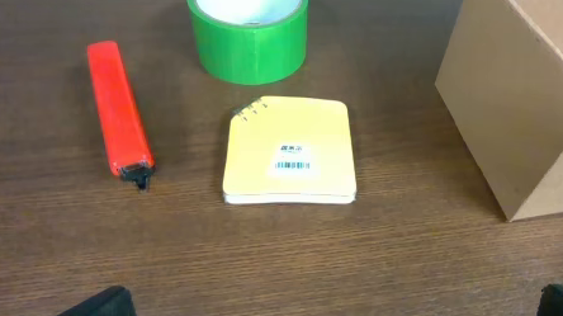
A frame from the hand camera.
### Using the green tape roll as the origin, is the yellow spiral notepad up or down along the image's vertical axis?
Down

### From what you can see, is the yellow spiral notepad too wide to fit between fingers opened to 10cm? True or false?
False

